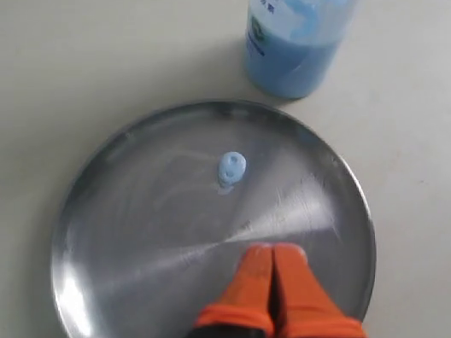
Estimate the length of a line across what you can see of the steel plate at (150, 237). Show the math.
Actual size ~ 26.1 cm
Edge pixels: (51, 271), (360, 188)
Size in pixels = sqrt((360 - 51)**2 + (271 - 188)**2) = 320 px
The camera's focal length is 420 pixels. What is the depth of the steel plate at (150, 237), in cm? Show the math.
Distance from the camera = focal length * actual size / size in pixels = 420 * 26.1 / 320 = 34.3 cm
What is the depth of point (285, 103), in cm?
41.0
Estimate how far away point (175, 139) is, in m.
0.38
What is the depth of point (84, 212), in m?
0.35
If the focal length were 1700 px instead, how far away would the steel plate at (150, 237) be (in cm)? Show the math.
Distance from the camera = focal length * actual size / size in pixels = 1700 * 26.1 / 320 = 138.7 cm
